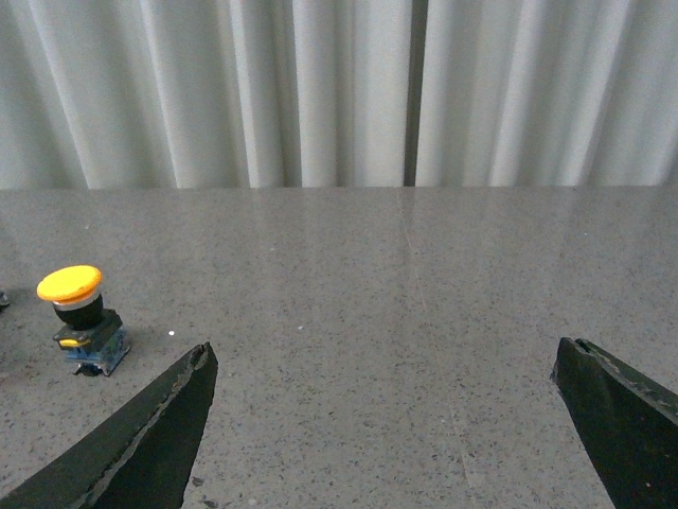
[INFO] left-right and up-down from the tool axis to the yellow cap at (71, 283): left: 19.2 cm; down: 8.8 cm
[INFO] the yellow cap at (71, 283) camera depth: 28.7 cm
